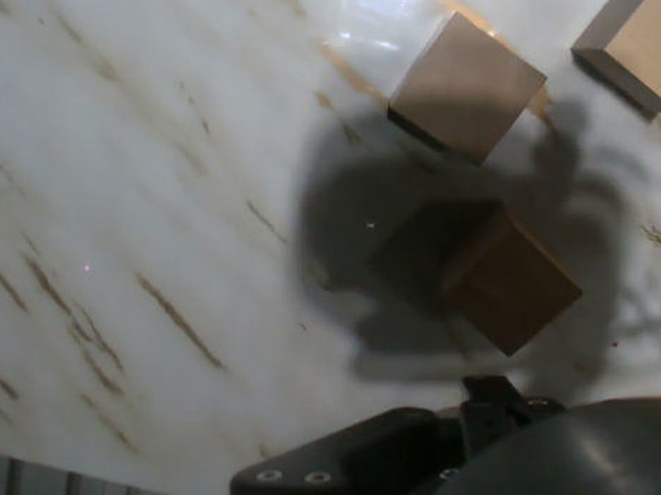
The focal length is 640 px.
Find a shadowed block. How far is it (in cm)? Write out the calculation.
Position in the image: (511, 290)
Opposite edges: (465, 242), (544, 325)
Apparent size = sqrt((544 - 465)**2 + (325 - 242)**2) = 115 px
True size ~ 6.8 cm
Depth = focal length * true size / apparent size = 640 * 6.8 / 115 = 37.8 cm
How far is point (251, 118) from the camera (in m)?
0.399
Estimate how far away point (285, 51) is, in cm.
38.7
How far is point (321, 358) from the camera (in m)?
0.452
